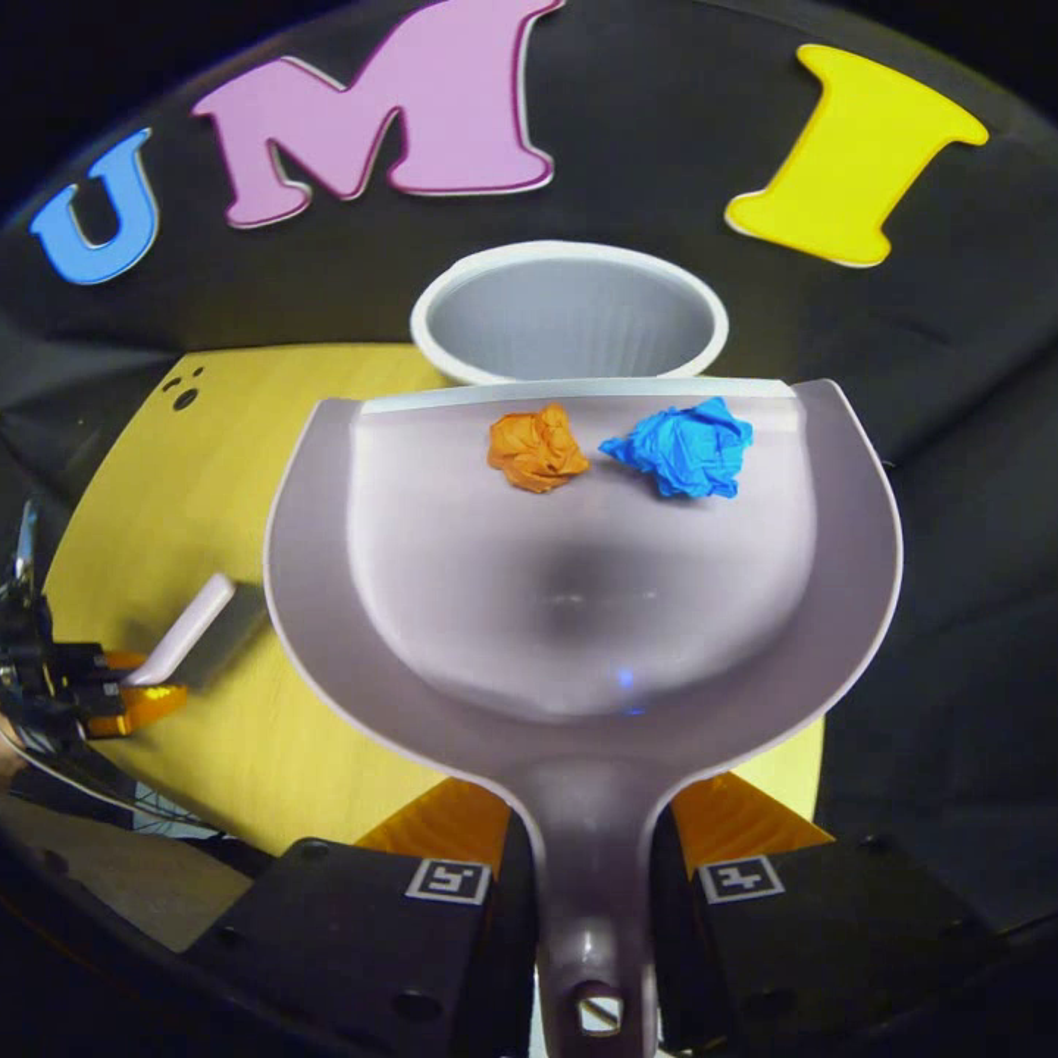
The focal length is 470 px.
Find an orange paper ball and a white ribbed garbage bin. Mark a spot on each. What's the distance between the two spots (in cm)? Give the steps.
Orange paper ball: pixel (537, 447), depth: about 16.9 cm
White ribbed garbage bin: pixel (569, 318), depth: about 41.9 cm
Difference in the image plane: about 21.2 cm
Depth difference = 41.9 - 16.9 = 25.0 cm
Straight-line distance = sqrt(difference in the image plane^2 + depth difference^2) = sqrt(21.2^2 + 25.0^2) = 32.8 cm
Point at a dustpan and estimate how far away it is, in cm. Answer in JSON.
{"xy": [588, 589], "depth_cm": 16.6}
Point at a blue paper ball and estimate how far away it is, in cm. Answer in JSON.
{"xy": [685, 444], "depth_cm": 15.6}
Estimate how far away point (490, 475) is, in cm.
17.8
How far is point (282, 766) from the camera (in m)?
0.339
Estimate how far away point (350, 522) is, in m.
0.170
